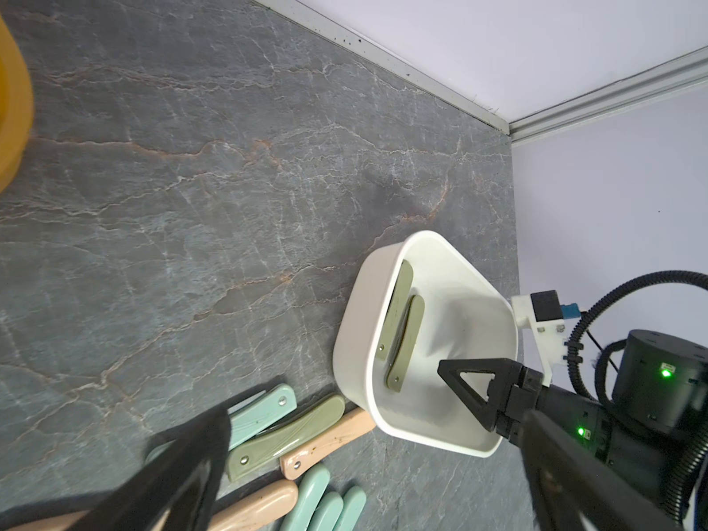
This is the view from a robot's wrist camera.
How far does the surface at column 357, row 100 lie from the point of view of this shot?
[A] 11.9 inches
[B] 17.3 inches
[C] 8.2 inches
A
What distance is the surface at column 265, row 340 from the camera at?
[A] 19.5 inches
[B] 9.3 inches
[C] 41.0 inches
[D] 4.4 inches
B
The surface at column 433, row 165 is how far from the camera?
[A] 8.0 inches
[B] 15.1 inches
B
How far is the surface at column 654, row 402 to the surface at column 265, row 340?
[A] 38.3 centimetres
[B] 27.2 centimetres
B
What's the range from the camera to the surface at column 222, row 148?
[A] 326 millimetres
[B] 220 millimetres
B
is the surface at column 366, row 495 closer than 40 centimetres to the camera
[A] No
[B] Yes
B
